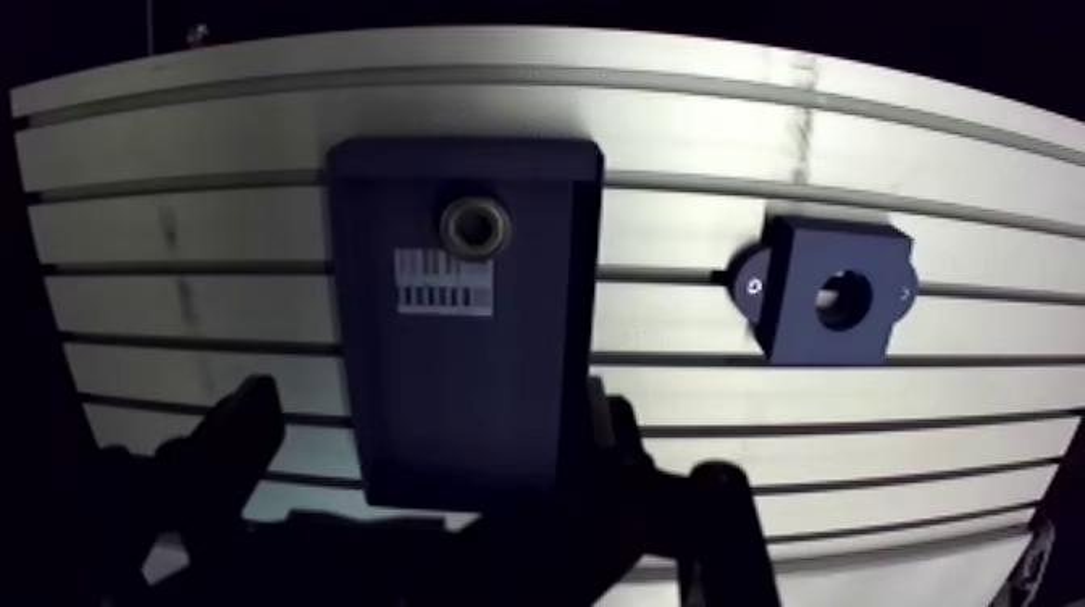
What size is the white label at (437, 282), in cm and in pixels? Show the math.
Real span: about 4.9 cm
Edges: (396, 282), (491, 282)
Apparent span = 491 - 396 = 95 px
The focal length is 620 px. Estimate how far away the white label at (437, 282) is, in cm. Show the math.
Distance from the camera = focal length * real span / apparent span = 620 * 4.9 / 95 = 32.0 cm
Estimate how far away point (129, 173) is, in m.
0.291
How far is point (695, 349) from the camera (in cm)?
33.8
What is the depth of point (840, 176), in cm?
29.3
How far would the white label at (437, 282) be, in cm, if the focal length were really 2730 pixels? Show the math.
Distance from the camera = focal length * real span / apparent span = 2730 * 4.9 / 95 = 140.8 cm
